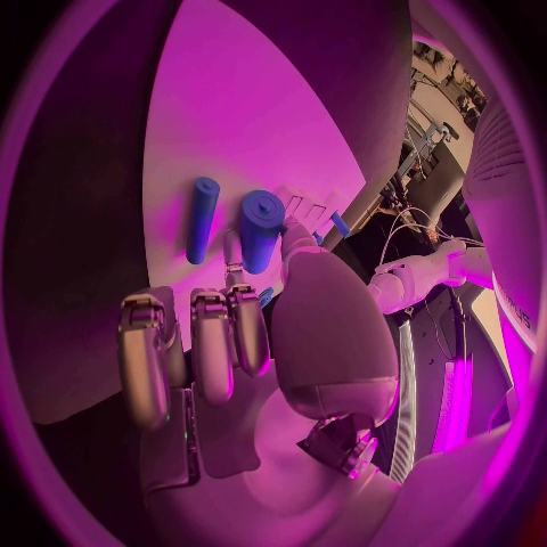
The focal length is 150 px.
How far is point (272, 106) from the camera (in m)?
0.068
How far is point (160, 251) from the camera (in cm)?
8.8
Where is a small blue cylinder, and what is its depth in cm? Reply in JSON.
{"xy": [205, 190], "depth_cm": 7.0}
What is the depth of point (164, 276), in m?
0.107
